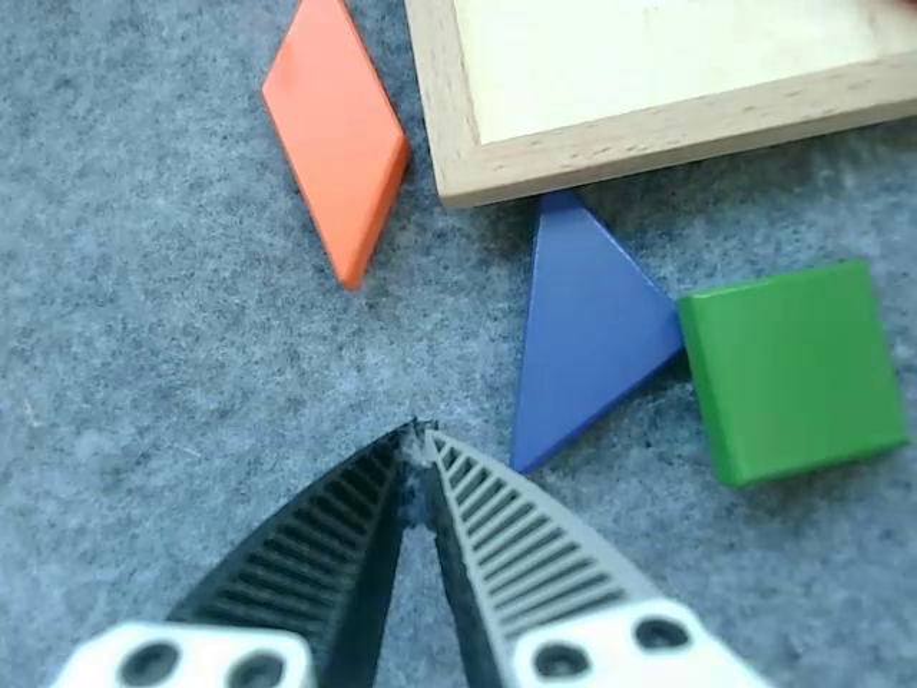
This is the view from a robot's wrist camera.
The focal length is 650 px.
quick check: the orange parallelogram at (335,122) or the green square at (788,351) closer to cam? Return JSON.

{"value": "green square"}

